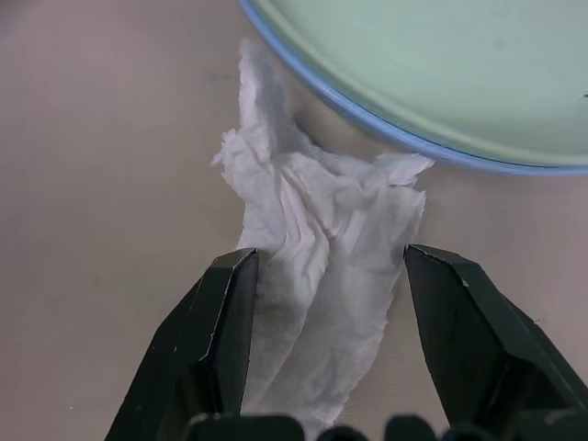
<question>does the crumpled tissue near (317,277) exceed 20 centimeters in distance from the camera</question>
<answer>No.</answer>
